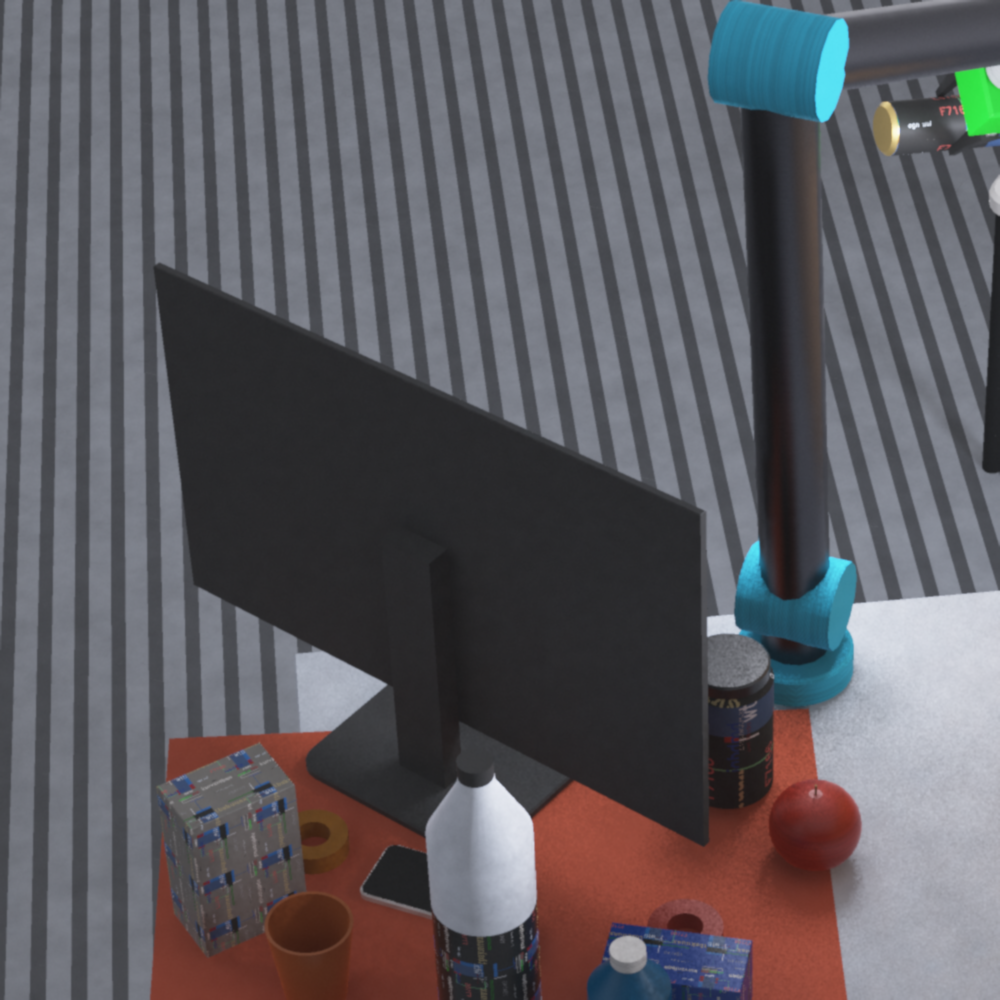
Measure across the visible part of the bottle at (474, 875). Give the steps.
Actual size ≈ 8.6 cm
Edge pixels: (429, 878), (534, 872)
Apparent size = √((534 - 429)² + (878 - 872)²) = 105 px
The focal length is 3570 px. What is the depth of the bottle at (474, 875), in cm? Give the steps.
Depth = focal length · actual size / apparent size = 3570 · 8.6 / 105 = 292.4 cm
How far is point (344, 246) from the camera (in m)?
5.497
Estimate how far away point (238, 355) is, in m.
3.178
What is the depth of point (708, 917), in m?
3.127
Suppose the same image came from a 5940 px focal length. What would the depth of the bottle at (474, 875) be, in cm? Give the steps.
Depth = focal length · actual size / apparent size = 5940 · 8.6 / 105 = 486.5 cm
